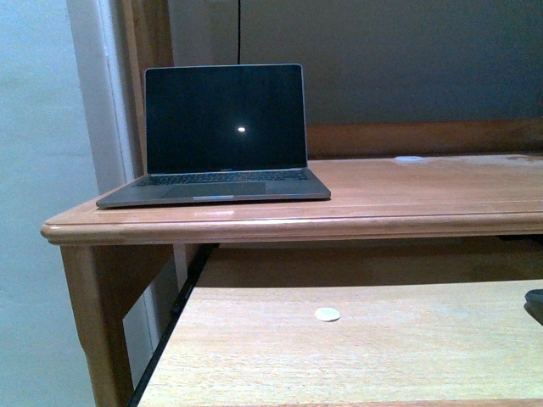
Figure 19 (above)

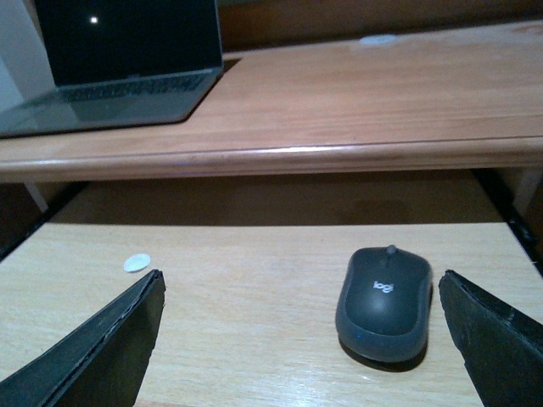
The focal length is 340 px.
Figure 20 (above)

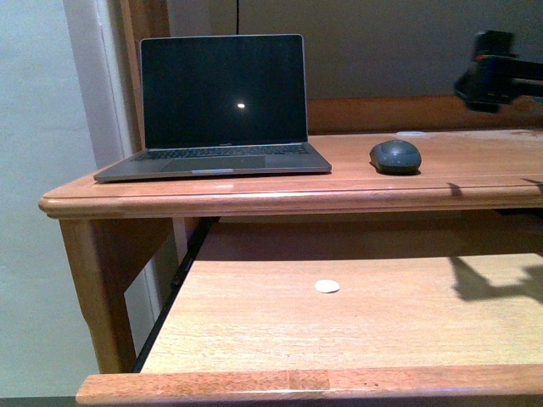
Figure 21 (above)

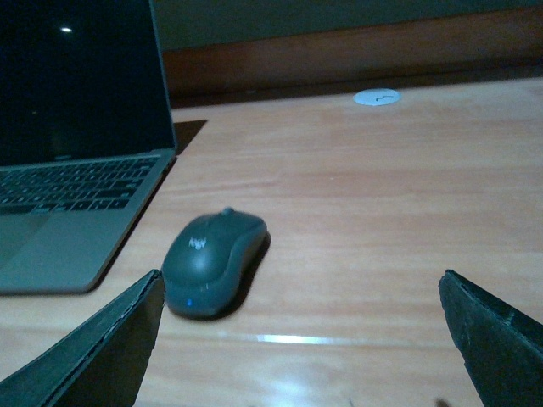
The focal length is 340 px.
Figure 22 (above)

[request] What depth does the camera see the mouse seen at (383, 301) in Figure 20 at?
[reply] 8.2 inches
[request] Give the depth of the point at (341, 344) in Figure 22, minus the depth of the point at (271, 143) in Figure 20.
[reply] -4.4 inches
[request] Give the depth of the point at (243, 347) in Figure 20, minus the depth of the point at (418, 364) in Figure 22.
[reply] 2.2 inches
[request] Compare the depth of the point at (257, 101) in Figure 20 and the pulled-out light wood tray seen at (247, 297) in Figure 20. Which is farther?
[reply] the point at (257, 101) in Figure 20
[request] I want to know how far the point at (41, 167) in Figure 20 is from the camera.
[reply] 13.9 inches
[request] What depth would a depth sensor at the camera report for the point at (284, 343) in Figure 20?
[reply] 9.2 inches
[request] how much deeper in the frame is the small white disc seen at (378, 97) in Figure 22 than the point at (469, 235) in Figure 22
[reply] 9.9 inches
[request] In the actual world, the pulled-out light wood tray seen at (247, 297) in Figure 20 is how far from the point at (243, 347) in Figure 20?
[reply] 1.7 inches
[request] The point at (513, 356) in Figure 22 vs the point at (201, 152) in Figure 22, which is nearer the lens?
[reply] the point at (513, 356) in Figure 22
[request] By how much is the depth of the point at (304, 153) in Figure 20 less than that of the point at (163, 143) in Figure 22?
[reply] 5.6 inches
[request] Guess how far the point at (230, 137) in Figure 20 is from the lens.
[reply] 13.1 inches
